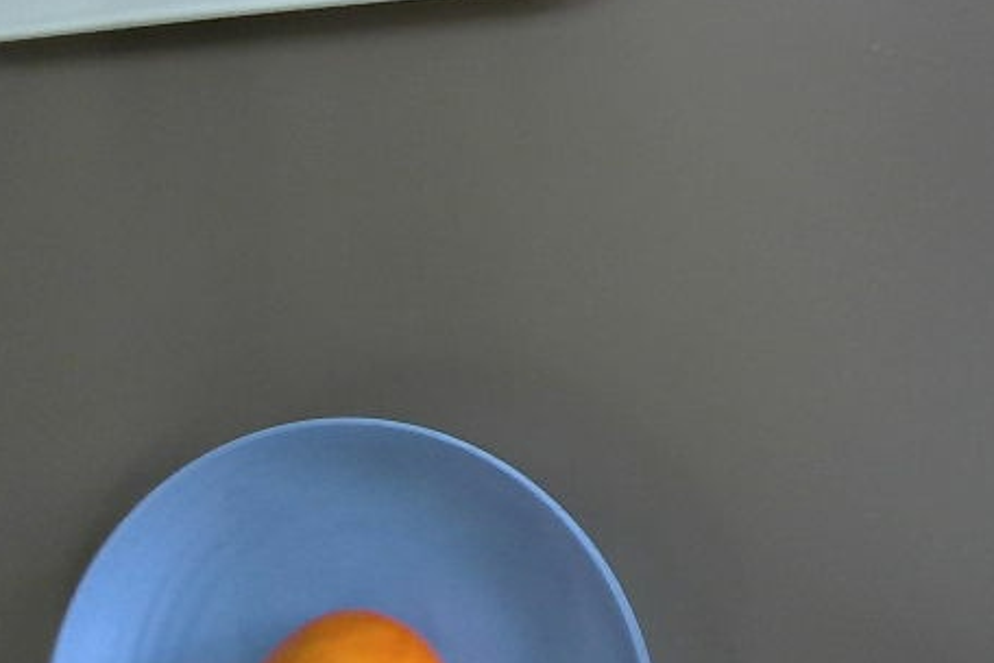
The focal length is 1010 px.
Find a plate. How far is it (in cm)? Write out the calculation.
Position in the image: (308, 520)
Edge pixels: (79, 586), (617, 586)
Size in the image = 617 − 79 = 538 px
True size ≈ 19.7 cm
Distance from the camera = focal length × true size / size in the image = 1010 × 19.7 / 538 = 37.0 cm
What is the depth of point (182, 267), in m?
0.407
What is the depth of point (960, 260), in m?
0.377
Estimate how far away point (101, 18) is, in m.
0.408
